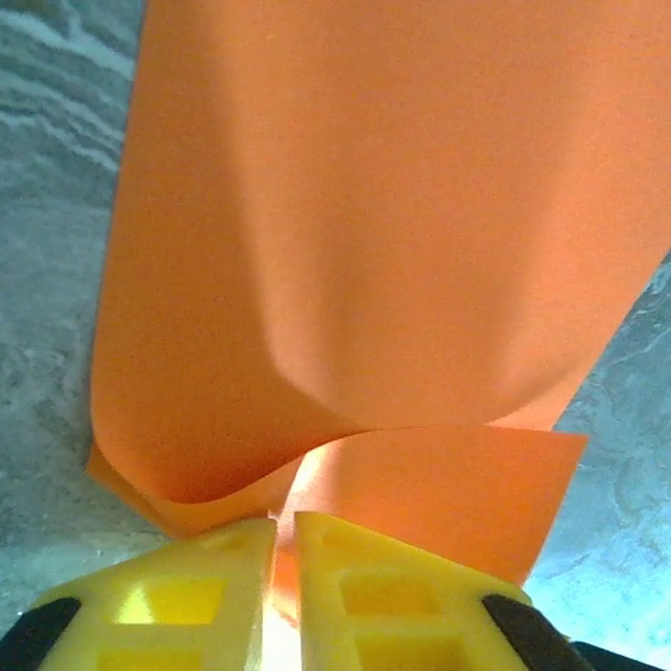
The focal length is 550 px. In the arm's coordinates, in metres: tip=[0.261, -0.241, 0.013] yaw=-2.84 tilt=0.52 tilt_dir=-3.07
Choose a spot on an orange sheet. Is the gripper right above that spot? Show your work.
Orange sheet: pixel (397, 213)
Spot straight below the gripper: (274, 538)
Error right in the picture: about 0.017 m
Error up in the picture: about 0.054 m
Picture right, in the arm's axes = (cos(yaw), sin(yaw)) = (cos(-2.84), sin(-2.84)) = (-0.955, -0.297)
Picture up, in the arm's axes = (-sin(yaw), cos(yaw)) = (0.297, -0.955)
Move = error right * picture right + error up * picture up = 0.017 * (-0.955, -0.297) + 0.054 * (0.297, -0.955) = (0.000, -0.057) m
Target = tip + move = (0.261, -0.241) + (0.000, -0.057) = (0.261, -0.298) m
Length of the move = sqrt(0.000^2 + (-0.057)^2) = 0.057 m
Lined up (within 0.02 m)? 0.057 >= 0.02, so no
